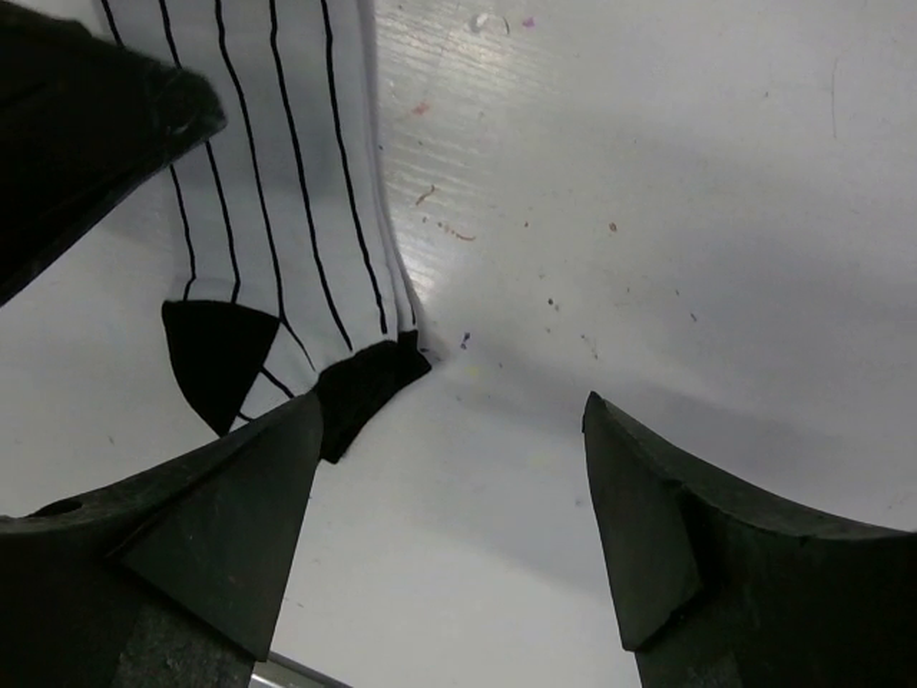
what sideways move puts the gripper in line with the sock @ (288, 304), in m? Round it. 0.06 metres left.
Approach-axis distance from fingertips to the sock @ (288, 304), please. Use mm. About 57 millimetres along the axis.
